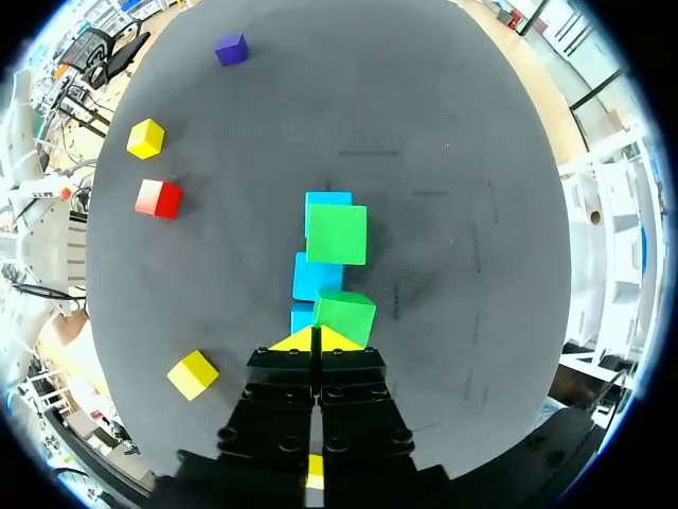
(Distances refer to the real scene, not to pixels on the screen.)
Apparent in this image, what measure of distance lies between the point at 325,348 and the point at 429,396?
0.496 feet

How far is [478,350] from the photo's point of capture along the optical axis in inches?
6.21

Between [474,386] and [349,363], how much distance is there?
7.35 inches

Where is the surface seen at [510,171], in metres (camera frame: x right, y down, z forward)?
(0.198, -0.081, 0.168)

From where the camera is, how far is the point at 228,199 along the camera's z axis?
0.560 ft

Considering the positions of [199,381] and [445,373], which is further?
[445,373]

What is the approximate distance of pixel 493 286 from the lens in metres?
0.162

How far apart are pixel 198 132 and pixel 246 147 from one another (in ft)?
0.210

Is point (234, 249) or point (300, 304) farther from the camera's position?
point (234, 249)

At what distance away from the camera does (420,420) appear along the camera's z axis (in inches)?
6.08

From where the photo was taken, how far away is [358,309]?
0.329 ft

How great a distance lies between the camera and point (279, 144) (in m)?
0.173

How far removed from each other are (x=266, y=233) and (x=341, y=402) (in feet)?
0.439

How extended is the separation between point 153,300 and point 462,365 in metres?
0.300

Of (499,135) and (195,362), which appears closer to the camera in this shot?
(195,362)

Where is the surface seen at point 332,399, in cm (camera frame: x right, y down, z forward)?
(0.2, 5.0, 6.2)

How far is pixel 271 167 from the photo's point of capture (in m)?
0.172

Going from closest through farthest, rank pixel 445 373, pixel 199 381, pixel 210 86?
pixel 199 381
pixel 445 373
pixel 210 86

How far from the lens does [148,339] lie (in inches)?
6.44

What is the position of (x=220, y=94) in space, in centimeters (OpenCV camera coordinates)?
(-11.1, -16.2, 17.9)

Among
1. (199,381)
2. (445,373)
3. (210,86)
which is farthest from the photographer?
(210,86)

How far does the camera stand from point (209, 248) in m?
0.168

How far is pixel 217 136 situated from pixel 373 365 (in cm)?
21.6
